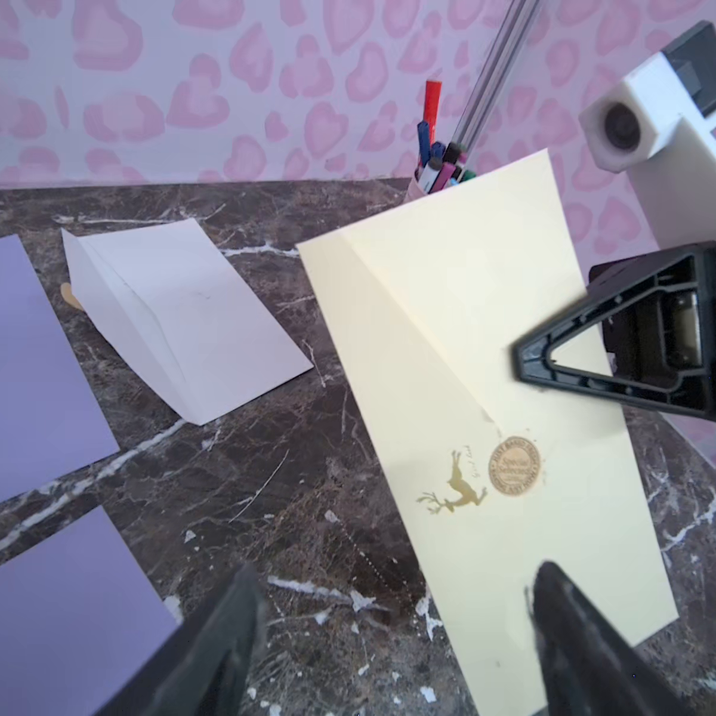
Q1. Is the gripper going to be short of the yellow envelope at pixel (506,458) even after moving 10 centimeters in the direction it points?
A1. no

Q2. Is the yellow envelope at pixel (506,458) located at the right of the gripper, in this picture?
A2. yes

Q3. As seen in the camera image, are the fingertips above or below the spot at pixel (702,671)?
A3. above

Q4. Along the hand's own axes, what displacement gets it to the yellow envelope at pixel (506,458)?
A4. right: 4.8 centimeters; down: 2.8 centimeters; forward: 7.4 centimeters

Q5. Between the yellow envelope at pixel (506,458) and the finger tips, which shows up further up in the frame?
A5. the yellow envelope at pixel (506,458)

